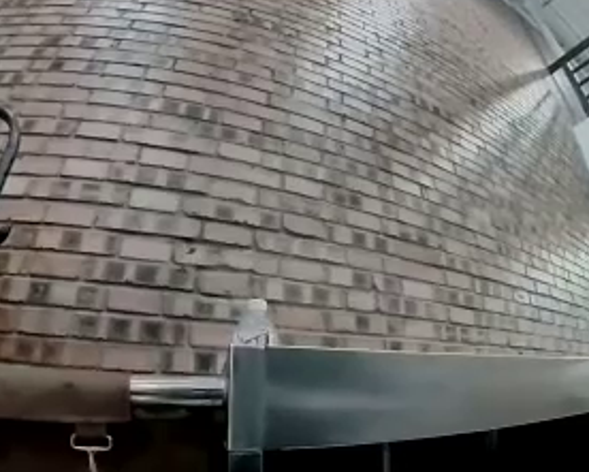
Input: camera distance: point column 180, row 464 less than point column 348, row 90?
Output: yes
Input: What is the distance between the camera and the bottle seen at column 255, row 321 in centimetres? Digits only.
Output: 49.9
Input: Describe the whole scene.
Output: A brick wall in brownish-pink tones with darker patches fills most of the view, with light shining on parts of it. Along the bottom are a grey metallic panel, a shiny bar and a brown piece with a metal ring, and the top of a clear bottle shows behind the panel. Part of a dark curved object is visible at the left edge.
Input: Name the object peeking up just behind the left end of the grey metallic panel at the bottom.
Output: It is a clear bottle with a whitish cap.
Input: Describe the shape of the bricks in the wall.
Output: The bricks are rectangular.
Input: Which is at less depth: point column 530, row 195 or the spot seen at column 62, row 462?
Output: spot seen at column 62, row 462
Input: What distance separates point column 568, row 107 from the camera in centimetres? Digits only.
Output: 265.9
